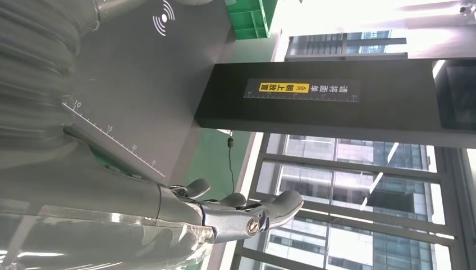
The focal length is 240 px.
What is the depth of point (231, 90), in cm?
51.8
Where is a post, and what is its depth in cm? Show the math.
Position in the image: (320, 96)
Edges: (207, 85), (437, 102)
Span in pixels = √((437 - 207)² + (102 - 85)²) = 231 px
True span ≈ 42.4 cm
Distance from the camera = focal length · true span / span in pixels = 240 · 42.4 / 231 = 44.1 cm
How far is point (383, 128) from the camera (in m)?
0.384
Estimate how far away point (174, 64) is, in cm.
43.0
